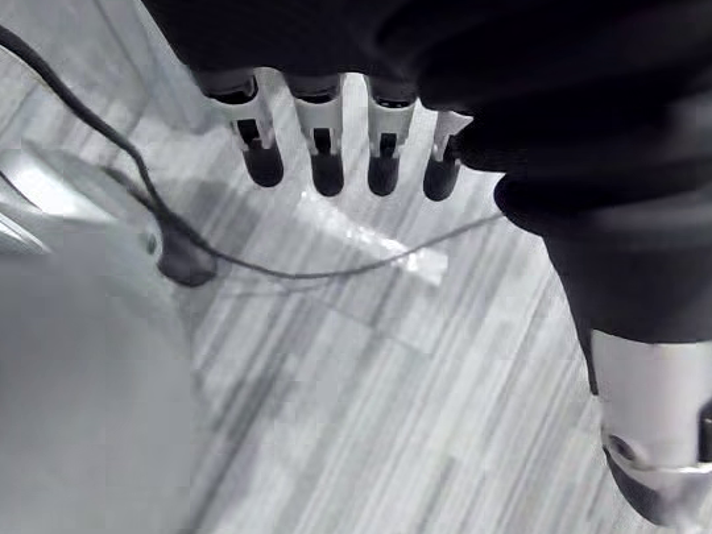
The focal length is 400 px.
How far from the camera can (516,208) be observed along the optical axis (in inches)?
3.06

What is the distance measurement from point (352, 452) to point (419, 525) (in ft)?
0.651

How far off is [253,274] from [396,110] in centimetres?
50.9

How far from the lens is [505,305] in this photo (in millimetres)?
730

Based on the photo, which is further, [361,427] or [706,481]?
[361,427]

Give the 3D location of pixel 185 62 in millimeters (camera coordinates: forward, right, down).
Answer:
(93, -39, -47)

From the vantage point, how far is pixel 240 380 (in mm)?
622

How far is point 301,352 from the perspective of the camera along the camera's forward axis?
2.108 feet

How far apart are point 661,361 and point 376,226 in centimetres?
58.6

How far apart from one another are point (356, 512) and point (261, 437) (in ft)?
0.718

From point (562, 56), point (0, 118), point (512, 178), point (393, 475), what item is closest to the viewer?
point (562, 56)

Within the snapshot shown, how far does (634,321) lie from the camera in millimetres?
72

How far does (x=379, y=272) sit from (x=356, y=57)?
587mm

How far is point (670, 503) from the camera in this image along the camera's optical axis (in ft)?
0.328

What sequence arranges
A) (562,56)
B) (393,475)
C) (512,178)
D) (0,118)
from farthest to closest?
(393,475) → (0,118) → (512,178) → (562,56)

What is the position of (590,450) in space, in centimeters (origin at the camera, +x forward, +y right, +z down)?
(80.6, 48.4, 37.8)

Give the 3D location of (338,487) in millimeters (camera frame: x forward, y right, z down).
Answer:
(673, -29, 371)

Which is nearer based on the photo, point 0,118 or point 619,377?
point 619,377

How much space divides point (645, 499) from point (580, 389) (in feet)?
2.613

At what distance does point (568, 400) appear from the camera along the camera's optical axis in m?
0.783

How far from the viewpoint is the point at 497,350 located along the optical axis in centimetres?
73.3

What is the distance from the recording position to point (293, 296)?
2.077ft
